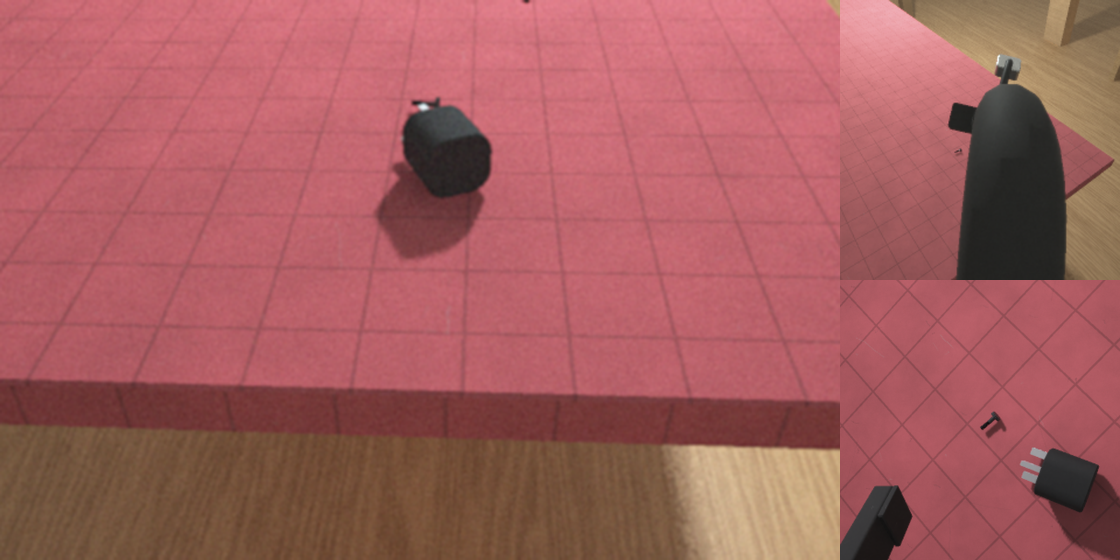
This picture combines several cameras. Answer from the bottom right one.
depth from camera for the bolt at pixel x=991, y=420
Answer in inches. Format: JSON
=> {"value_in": 11.4}
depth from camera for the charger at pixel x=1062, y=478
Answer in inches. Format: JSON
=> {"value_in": 8.9}
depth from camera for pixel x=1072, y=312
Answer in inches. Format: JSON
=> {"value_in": 10.9}
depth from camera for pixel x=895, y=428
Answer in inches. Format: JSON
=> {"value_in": 13.3}
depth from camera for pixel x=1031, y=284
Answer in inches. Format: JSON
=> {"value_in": 11.7}
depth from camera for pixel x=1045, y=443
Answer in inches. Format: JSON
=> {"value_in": 10.7}
